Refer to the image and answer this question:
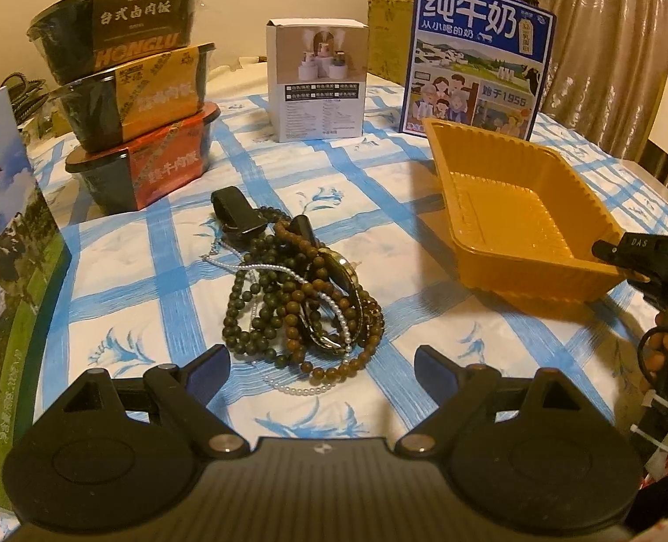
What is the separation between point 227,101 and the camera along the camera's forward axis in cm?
64.4

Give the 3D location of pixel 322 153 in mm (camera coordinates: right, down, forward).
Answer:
(-15, -159, 425)

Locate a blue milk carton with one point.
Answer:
(476,66)

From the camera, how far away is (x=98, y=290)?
0.23 meters

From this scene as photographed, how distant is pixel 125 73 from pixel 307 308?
27.7 cm

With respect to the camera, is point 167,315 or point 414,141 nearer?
point 167,315

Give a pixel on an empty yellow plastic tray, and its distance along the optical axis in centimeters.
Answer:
(513, 211), 35.2 centimeters

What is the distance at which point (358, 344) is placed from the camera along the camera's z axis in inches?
8.59

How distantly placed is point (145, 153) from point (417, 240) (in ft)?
0.97

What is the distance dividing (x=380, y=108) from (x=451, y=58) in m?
0.22

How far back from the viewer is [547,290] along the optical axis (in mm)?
239

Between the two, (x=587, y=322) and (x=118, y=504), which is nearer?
(x=118, y=504)

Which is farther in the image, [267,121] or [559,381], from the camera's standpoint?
[267,121]

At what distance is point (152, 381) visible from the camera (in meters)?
0.08

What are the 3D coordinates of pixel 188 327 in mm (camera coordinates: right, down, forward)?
(-106, 42, 219)

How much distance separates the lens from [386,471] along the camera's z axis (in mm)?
52

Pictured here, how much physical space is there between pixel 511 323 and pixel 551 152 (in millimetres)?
294

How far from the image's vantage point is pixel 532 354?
0.21 m

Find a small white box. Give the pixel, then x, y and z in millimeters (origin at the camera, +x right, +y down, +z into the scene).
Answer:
(318, 79), at (-20, -269, 403)

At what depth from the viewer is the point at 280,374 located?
0.20 metres
